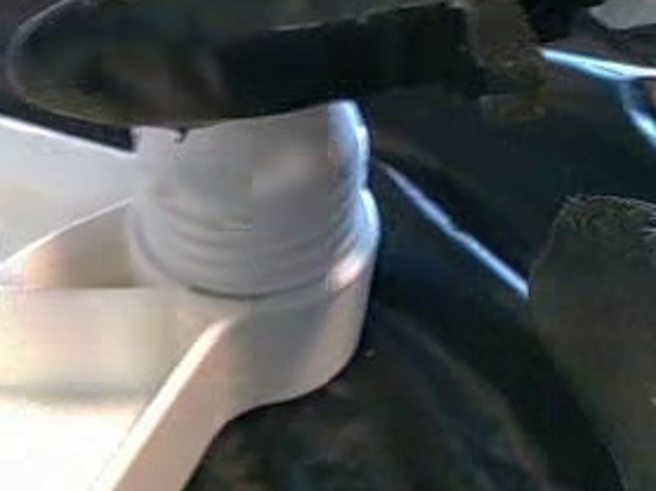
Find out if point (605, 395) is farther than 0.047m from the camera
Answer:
yes
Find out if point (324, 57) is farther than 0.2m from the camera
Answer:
no
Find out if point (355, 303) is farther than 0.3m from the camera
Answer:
no
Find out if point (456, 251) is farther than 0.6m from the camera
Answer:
no
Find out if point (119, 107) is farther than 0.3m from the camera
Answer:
no
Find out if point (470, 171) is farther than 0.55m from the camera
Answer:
no
